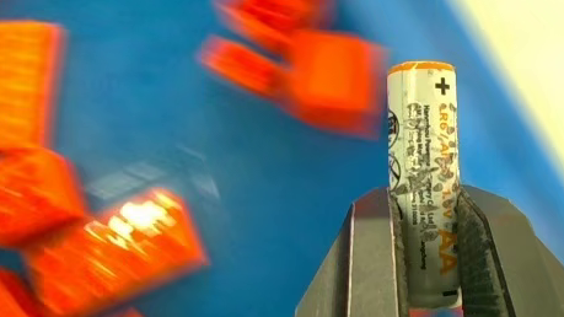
1. For the silver-grey battery at 423,181, is its width over 3cm? (Y/N)
N
2. How long is the silver-grey battery at 423,181?
The span of the silver-grey battery at 423,181 along its longest direction is 4.7cm.
